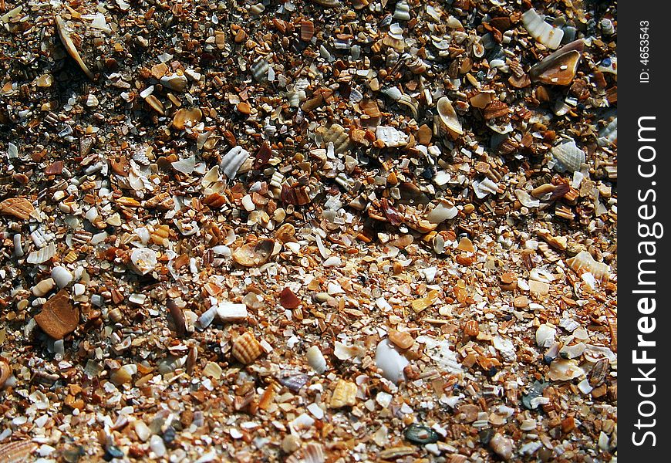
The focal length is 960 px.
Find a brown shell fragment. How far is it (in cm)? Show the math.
Pixel: (71, 46)
Edge pixels: (55, 17), (91, 79)
Size in the image = √((91 - 55)² + (79 - 17)²) = 72 px
Real size ≈ 2.5 cm
Depth = focal length × real size / size in the image = 960 × 2.5 / 72 = 33.3 cm
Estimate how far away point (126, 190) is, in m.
0.323
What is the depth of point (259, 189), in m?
0.331
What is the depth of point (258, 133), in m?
0.334
